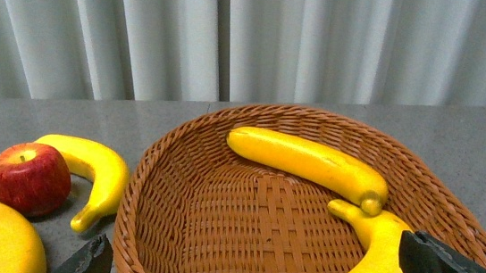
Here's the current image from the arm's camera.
For 'the gripper does not have the red apple on its ___ side' to be accurate in the camera view, which word goes in the blank, right or left? right
Which way should the camera turn, right or left, for the red apple to leave the frame before whatever is at the centre of the current view does? right
